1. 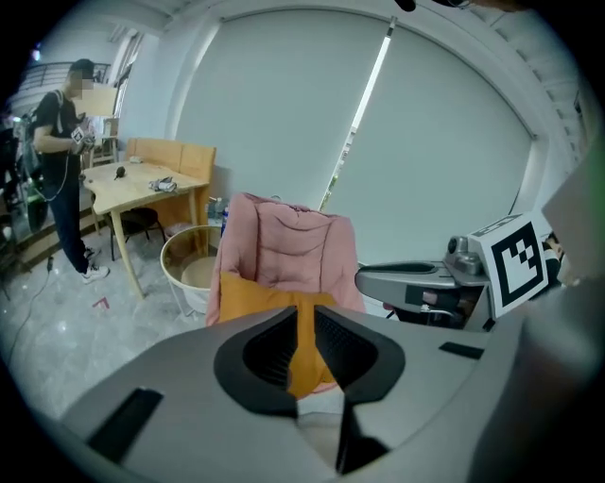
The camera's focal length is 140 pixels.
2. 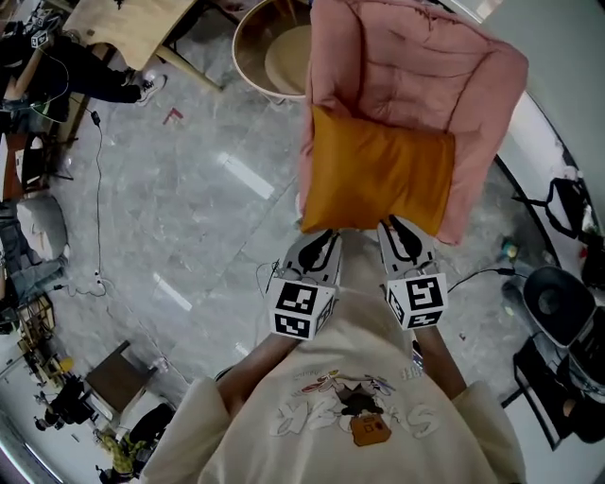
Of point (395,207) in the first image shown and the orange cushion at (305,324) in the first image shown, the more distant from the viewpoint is point (395,207) in the first image shown.
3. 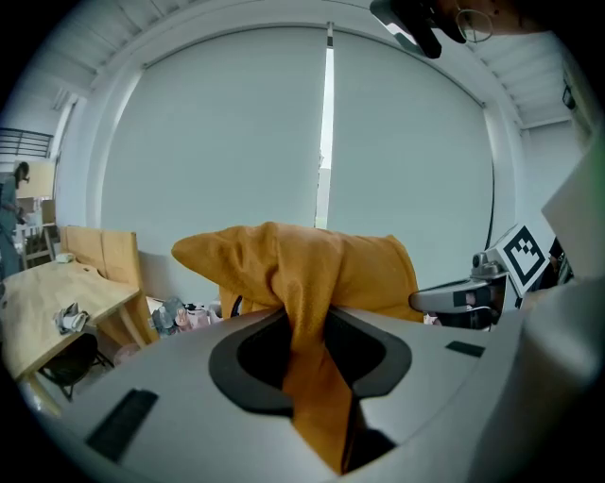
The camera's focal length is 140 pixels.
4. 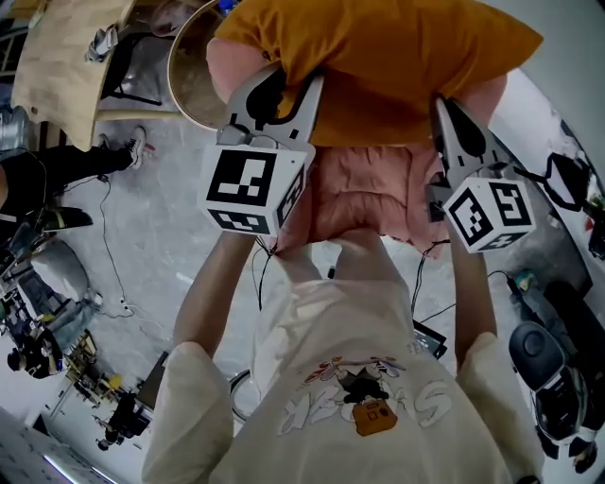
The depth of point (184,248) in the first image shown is one hundred eleven centimetres.
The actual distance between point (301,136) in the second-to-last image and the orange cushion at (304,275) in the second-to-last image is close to seventy-five centimetres.
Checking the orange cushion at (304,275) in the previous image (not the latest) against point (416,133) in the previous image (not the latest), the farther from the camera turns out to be point (416,133) in the previous image (not the latest).
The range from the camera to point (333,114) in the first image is eighty-one centimetres.
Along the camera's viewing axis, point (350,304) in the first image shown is sixty-one centimetres out.
